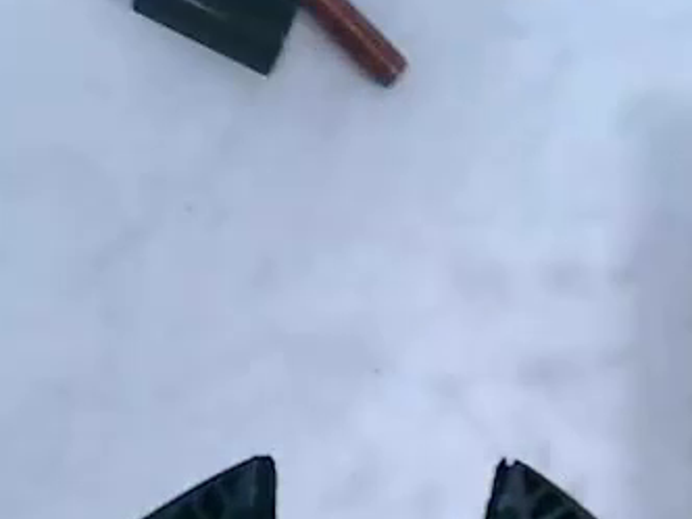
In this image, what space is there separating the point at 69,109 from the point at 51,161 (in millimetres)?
13

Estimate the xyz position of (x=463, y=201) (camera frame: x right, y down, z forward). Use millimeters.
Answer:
(30, -15, 239)

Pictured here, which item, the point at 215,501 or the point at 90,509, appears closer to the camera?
the point at 215,501

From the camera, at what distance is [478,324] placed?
9.38 inches

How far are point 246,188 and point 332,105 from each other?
2.9cm

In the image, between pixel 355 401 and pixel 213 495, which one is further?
pixel 355 401

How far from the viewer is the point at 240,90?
22.5cm

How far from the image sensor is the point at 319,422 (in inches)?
8.89

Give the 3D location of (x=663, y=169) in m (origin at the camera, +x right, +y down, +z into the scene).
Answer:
(0.085, -0.024, 0.255)

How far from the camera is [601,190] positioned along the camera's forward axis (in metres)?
0.250

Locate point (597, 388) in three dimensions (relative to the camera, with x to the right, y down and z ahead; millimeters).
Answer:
(66, 34, 247)

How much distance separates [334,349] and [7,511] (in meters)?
0.084

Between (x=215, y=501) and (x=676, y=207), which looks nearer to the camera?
(x=215, y=501)

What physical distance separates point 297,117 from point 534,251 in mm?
70

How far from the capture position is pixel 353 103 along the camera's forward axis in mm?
233

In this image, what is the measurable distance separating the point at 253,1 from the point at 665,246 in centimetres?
12.6

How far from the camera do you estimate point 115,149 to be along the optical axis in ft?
0.710

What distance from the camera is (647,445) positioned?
250 mm

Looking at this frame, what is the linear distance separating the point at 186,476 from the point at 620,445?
114mm

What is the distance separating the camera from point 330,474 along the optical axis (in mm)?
226

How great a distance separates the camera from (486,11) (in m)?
0.244
